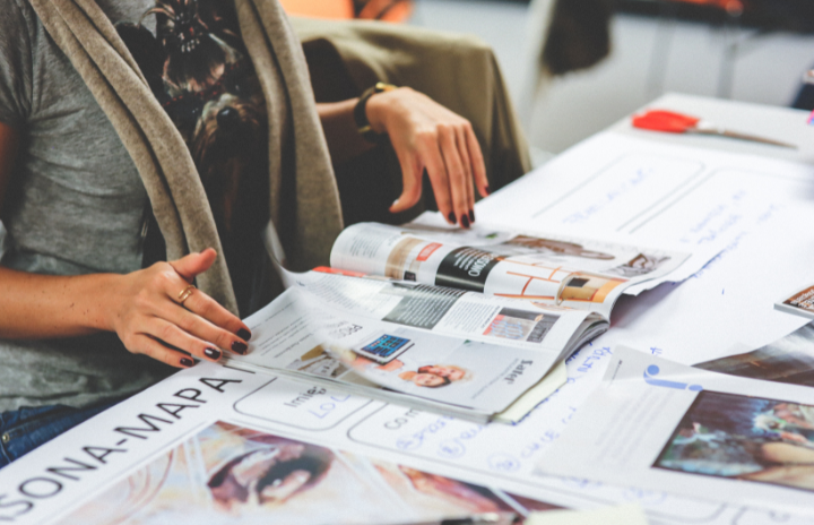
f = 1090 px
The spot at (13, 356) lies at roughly 101.7cm from the camera.
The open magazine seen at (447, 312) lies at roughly 87.4cm from the camera.
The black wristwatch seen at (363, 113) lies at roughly 120.9cm from the camera.
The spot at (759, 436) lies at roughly 73.7cm from the camera.
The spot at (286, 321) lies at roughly 90.1cm from the camera.
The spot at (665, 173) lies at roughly 116.6cm from the camera.
